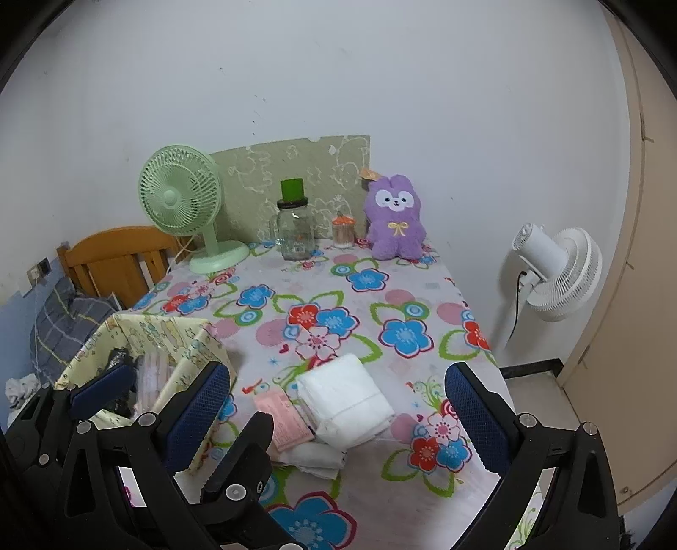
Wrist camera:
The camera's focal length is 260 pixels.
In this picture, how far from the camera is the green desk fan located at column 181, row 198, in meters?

Around 0.453 m.

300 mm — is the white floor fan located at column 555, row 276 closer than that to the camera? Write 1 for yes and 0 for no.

0

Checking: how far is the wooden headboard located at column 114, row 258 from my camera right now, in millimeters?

758 mm, roughly.

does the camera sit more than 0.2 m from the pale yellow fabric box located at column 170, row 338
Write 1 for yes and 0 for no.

1

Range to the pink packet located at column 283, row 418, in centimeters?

Its depth is about 25.3 cm.

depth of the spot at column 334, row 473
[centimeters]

It's 20.3 cm away.

